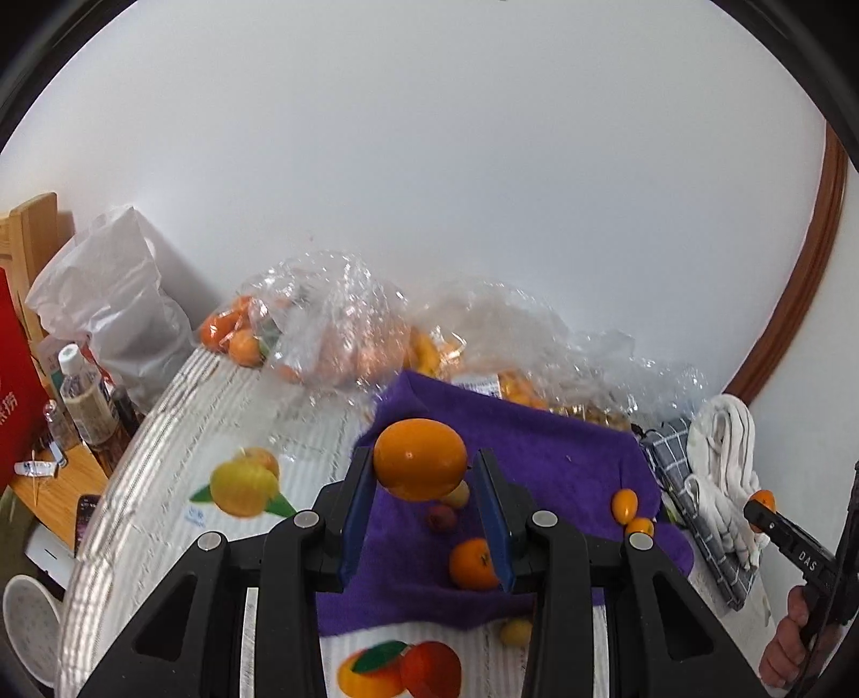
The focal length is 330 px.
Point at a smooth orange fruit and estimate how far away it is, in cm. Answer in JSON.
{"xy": [419, 456], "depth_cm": 10.6}
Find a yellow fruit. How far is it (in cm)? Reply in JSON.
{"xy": [242, 486], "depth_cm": 21.3}
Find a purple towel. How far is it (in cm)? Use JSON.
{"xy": [570, 464], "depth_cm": 34.8}
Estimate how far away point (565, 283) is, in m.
0.399
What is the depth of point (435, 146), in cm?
30.3
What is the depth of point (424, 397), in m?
0.323
